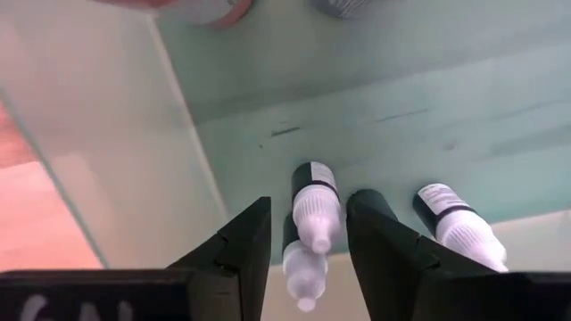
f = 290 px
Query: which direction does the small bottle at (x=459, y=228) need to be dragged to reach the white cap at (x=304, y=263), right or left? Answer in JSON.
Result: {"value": "left"}
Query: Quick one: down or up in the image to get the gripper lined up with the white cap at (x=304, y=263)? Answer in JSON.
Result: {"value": "down"}
